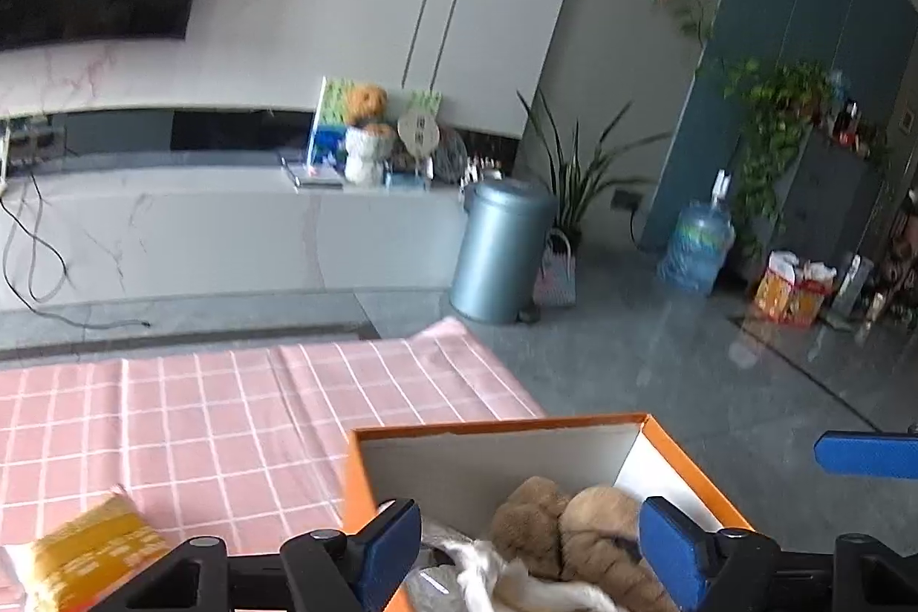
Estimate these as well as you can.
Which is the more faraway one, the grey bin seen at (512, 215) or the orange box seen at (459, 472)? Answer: The grey bin, it's more distant.
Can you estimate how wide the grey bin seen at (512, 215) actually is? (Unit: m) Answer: Close to 0.24 meters.
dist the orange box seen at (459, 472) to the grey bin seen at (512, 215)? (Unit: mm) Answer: Just about 1265 millimeters.
